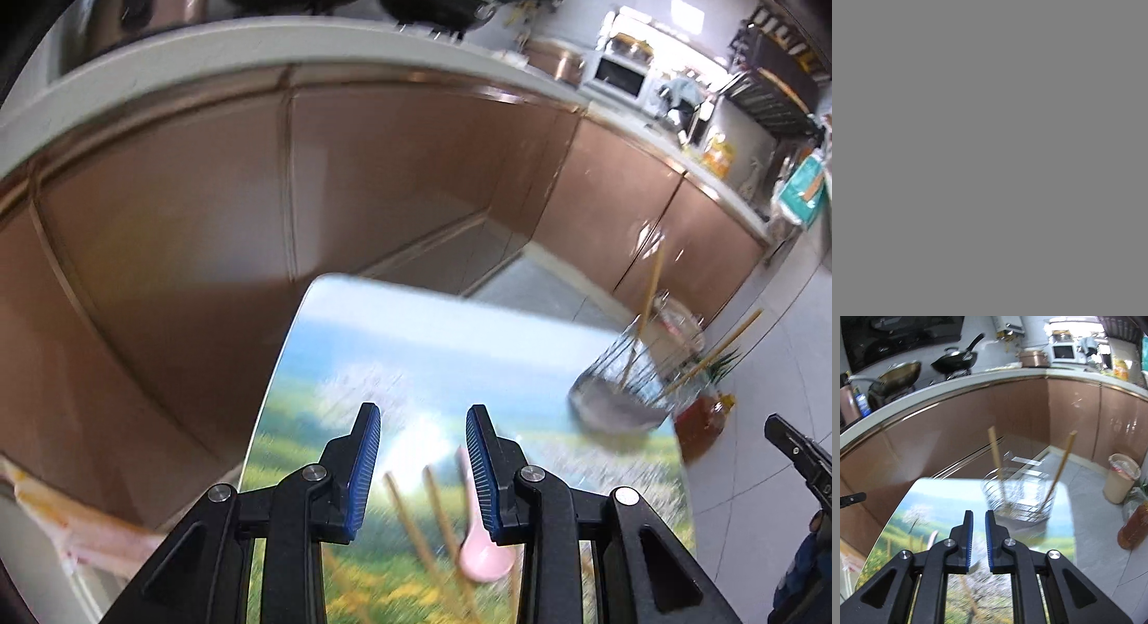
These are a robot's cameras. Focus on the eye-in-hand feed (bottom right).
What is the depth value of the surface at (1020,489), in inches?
17.9 in, roughly.

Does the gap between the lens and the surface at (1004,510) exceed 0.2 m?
Yes

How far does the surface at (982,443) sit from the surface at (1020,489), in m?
approx 0.397 m

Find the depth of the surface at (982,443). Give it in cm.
The depth is 76.5 cm.

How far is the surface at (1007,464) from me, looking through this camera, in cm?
The depth is 97.5 cm.

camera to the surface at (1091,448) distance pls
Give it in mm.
Its depth is about 986 mm.

